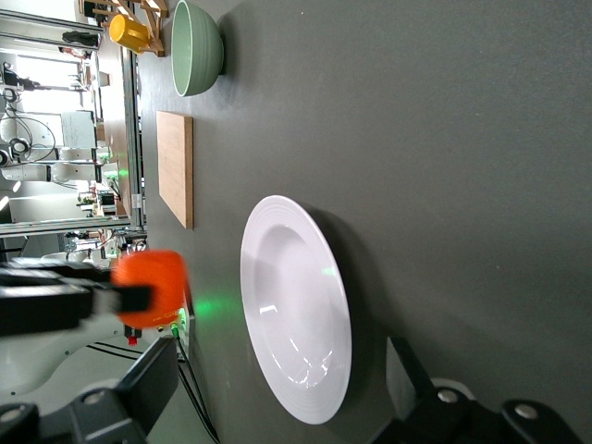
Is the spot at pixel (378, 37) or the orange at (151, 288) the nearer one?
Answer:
The spot at pixel (378, 37)
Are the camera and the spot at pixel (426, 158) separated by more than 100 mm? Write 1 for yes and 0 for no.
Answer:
1
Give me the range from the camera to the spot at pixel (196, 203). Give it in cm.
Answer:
73.6 cm
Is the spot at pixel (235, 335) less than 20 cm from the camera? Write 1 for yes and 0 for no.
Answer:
0
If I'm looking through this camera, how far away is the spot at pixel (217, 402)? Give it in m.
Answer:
0.722 m
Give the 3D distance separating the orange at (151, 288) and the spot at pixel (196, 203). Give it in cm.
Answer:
45.0 cm
